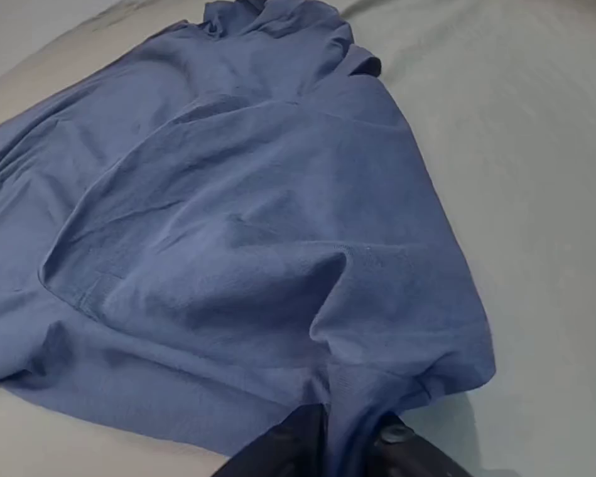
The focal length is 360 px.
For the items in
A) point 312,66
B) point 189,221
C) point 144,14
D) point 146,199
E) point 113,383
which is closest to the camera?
point 113,383

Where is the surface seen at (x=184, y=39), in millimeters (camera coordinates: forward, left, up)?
(362, 137, 228)

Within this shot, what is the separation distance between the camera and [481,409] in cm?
10.7

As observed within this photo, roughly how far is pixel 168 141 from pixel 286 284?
0.438 feet

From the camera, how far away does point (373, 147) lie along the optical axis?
18.6 centimetres

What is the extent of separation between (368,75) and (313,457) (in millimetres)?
243

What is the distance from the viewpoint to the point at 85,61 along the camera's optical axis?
57.1 cm

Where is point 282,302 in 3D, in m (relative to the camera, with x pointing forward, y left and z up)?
(0.134, 0.006, -0.024)

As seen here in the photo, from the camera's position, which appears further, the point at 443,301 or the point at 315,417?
the point at 443,301

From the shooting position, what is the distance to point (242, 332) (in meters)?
0.137

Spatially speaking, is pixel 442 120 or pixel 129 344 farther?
pixel 442 120

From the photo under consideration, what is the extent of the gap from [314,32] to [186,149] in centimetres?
19.2

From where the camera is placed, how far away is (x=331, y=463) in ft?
0.274

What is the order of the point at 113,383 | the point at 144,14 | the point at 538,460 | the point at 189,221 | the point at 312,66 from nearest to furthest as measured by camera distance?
the point at 538,460 → the point at 113,383 → the point at 189,221 → the point at 312,66 → the point at 144,14

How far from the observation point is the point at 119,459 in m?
0.122

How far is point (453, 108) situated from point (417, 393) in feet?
0.636

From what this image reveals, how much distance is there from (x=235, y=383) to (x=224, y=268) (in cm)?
4.4

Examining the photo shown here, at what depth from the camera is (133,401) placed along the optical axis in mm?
132

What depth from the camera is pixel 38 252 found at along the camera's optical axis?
0.204 m

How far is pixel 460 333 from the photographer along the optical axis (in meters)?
0.116

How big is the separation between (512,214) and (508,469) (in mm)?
120

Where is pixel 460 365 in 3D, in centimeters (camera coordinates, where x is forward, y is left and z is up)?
(10.6, -5.4, -4.3)
